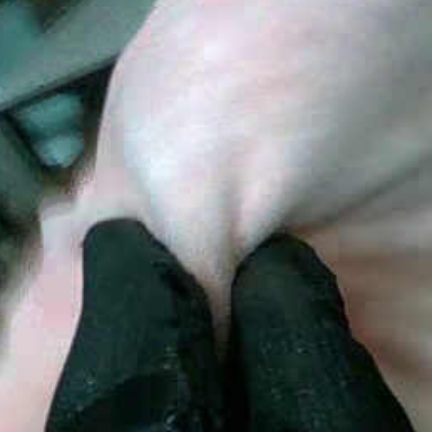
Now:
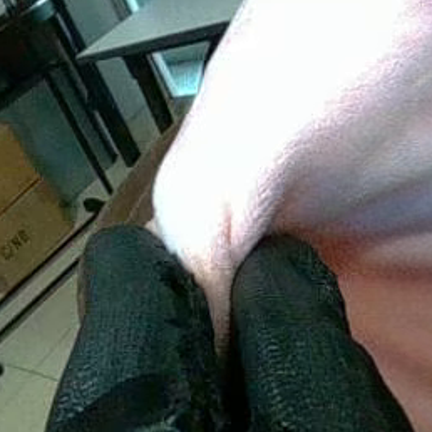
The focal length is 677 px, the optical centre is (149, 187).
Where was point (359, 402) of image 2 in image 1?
on the gripper
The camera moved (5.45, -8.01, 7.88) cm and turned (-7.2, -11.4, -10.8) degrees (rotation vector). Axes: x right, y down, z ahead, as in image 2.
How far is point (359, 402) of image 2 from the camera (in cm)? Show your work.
Match in image 1: it moves with the camera, so can't triangulate
Depth by eye ≈ 6.1 cm
